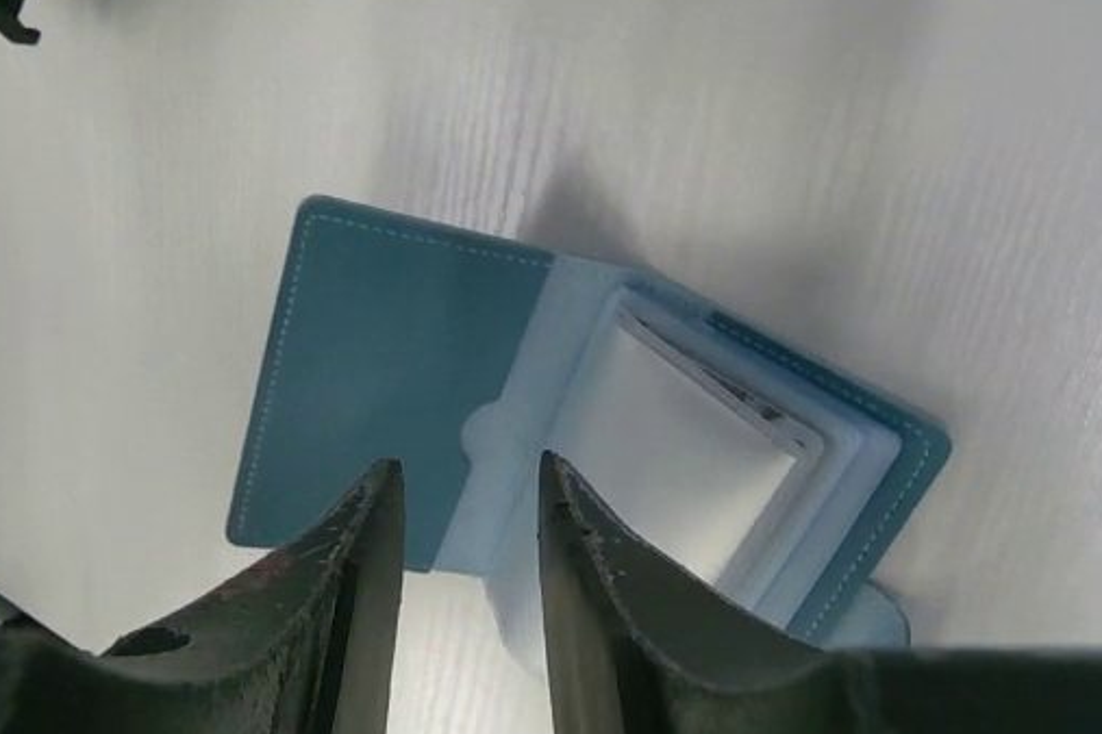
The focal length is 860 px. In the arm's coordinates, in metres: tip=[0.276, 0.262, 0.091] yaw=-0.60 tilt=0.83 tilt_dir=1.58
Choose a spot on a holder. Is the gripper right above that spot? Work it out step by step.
Holder: pixel (385, 352)
Going straight down, the gripper lands at: (628, 389)
Gap right in the image ≈ -0.047 m
Gap up in the image ≈ 0.009 m
Image right, in the arm's axes = (cos(yaw), sin(yaw)) = (cos(-0.60), sin(-0.60)) = (0.825, -0.565)
Image up, in the arm's axes = (-sin(yaw), cos(yaw)) = (0.565, 0.825)
Move = gap right * image right + gap up * image up = -0.047 * (0.825, -0.565) + 0.009 * (0.565, 0.825) = (-0.034, 0.034) m
Goal = tip + move = (0.276, 0.262) + (-0.034, 0.034) = (0.242, 0.296) m
Distance to move = sqrt((-0.034)^2 + 0.034^2) = 0.048 m
Lined up (within 0.02 m)? 0.048 >= 0.02, so no
